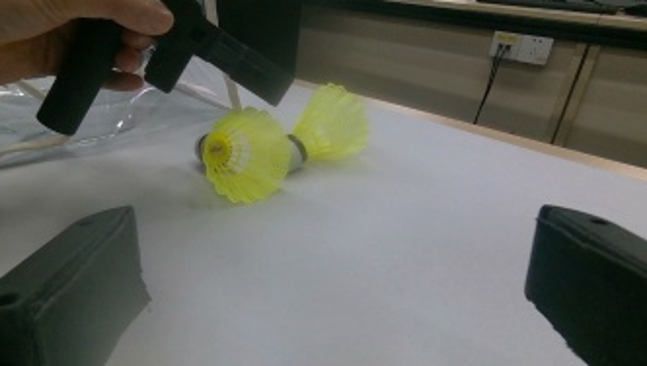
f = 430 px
Who's closer to the camera, point (x=293, y=2) or point (x=84, y=205)?
Answer: Point (x=84, y=205)
what is distance of point (x=443, y=102) to the camera
Answer: 62.2 inches
How far into the scene is point (x=589, y=189), counting from the camera?
Answer: 13.4 inches
which of point (x=170, y=201) and point (x=199, y=73) does the camera see from farther away
Answer: Point (x=199, y=73)
From this vantage point, how far off is point (x=343, y=361)?
Answer: 6.8 inches
Between point (x=84, y=205) and point (x=199, y=73), how far is it?
Answer: 9.1 inches
Point (x=170, y=201) from point (x=589, y=189), distance?
Answer: 12.4 inches
